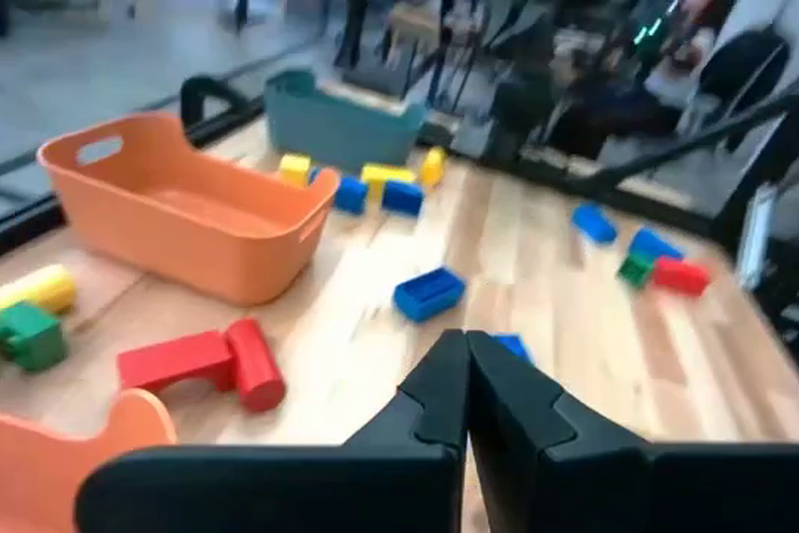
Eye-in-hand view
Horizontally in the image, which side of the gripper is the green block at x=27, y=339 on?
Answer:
left
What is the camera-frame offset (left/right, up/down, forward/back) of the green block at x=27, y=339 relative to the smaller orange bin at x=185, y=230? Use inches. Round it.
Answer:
3 inches to the left; 3 inches down; 3 inches back
